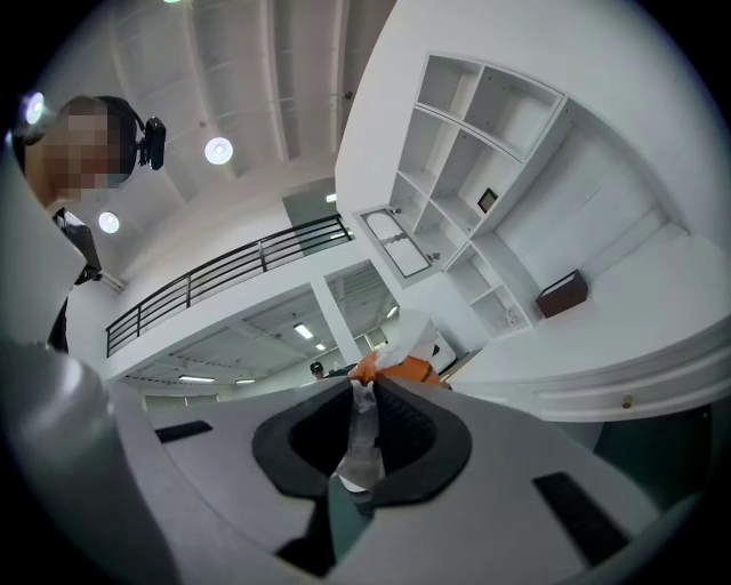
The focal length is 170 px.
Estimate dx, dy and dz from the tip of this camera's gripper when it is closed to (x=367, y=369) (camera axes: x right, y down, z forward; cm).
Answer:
(0.6, 0.1, 0.6)

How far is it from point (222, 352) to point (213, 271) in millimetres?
2005

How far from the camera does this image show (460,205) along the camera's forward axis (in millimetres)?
879

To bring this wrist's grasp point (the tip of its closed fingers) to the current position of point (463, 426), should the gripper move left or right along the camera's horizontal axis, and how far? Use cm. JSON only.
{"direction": "right", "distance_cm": 4.2}

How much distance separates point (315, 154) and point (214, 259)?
3.459m

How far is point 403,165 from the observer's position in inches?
36.91

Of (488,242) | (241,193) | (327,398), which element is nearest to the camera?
(327,398)

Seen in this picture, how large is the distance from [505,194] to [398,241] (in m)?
0.655

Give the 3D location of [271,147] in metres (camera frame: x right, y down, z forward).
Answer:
(-2.139, -3.176, 2.861)

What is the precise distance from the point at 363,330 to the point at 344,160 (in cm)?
487.9

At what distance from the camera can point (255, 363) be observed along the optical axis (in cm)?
457.7

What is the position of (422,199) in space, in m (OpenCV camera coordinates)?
(0.411, -0.702, 1.192)

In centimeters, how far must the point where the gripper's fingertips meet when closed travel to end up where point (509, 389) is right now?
59.0

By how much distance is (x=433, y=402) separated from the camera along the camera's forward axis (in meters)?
0.072

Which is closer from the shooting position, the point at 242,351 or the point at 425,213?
the point at 425,213

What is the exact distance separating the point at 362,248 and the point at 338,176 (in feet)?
4.082

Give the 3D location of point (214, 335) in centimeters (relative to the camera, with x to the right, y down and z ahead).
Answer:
(-291.1, 83.2, 257.4)

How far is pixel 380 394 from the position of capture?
0.099m

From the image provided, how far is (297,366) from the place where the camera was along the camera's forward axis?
567.1cm

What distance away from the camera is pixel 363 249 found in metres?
2.710

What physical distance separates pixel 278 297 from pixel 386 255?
6.446 ft

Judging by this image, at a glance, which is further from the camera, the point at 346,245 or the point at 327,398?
the point at 346,245

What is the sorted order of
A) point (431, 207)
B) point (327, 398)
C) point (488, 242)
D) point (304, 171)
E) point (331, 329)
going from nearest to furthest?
point (327, 398), point (488, 242), point (431, 207), point (331, 329), point (304, 171)

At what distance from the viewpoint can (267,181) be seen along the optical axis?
328.9 centimetres

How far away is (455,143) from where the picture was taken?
57.8 cm

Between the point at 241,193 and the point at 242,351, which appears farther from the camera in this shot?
the point at 242,351

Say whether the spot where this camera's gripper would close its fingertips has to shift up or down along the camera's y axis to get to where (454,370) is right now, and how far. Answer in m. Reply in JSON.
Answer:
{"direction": "down", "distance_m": 0.501}
